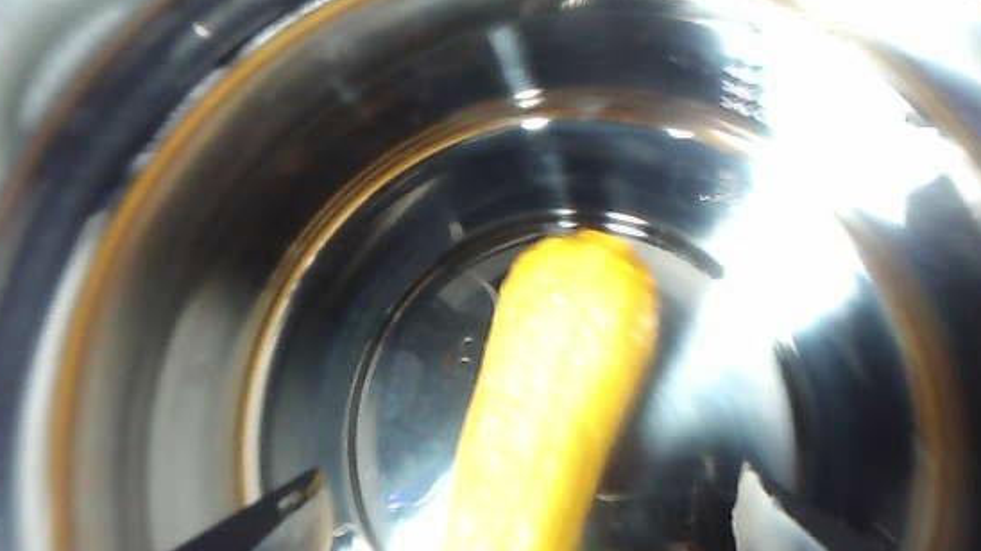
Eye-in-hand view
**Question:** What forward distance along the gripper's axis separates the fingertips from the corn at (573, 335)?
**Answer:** 6.0 centimeters.

